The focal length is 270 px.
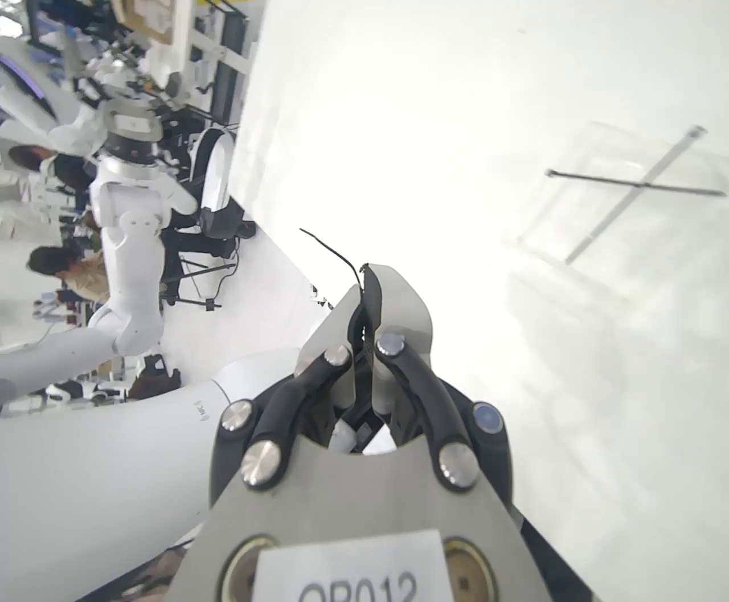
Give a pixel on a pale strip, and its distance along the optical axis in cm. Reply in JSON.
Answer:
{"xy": [658, 170], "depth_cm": 18.1}

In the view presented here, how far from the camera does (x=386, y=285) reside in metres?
0.110

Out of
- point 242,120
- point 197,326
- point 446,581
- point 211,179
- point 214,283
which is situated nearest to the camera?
point 446,581

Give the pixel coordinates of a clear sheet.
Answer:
[593,214]

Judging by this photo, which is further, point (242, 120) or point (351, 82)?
point (242, 120)

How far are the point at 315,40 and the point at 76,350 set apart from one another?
0.715 meters

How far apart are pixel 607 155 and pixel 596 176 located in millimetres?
16

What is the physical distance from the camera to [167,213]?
0.492 meters

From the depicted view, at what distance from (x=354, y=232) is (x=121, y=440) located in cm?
41.9

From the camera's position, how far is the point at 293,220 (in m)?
0.467

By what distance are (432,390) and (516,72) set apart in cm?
30.2

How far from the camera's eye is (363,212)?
1.182 feet

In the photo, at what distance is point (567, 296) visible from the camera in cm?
21.4

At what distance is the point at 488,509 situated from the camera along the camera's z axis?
0.166 ft

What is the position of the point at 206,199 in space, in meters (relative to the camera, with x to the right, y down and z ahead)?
(-0.967, -0.519, 1.529)

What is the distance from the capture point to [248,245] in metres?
2.134

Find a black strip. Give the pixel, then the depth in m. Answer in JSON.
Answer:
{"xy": [592, 179], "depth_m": 0.203}

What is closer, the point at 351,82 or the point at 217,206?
the point at 351,82

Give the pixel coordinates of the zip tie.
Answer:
(330, 248)

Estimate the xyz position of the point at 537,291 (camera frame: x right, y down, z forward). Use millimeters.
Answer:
(149, 4, 228)

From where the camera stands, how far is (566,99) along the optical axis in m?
0.213
